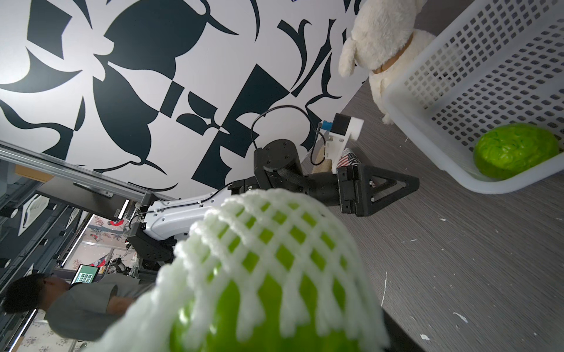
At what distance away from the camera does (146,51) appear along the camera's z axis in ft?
1.639

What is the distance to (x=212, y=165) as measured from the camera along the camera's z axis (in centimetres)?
73.2

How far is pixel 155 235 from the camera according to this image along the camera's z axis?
1.288 feet

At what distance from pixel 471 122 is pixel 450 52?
12.2cm

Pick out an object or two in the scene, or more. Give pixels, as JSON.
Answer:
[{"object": "white foam net", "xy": [275, 231]}, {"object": "custard apple", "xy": [243, 310]}]

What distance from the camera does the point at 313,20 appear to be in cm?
54.1

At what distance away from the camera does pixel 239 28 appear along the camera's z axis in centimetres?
51.5

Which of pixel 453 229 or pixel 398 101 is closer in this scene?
pixel 453 229

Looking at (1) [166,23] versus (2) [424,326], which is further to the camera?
(1) [166,23]

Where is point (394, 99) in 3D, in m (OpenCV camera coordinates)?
(0.239, -0.143, 0.385)

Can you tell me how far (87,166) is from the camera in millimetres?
634

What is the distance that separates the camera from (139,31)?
1.559 ft

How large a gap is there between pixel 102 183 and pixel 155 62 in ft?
1.411

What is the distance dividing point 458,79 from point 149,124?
75.9 cm

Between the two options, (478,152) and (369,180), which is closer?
(369,180)

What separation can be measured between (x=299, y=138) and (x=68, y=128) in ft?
2.321

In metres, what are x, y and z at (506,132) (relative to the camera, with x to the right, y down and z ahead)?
(0.315, -0.056, 0.265)

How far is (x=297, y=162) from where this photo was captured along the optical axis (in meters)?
0.289
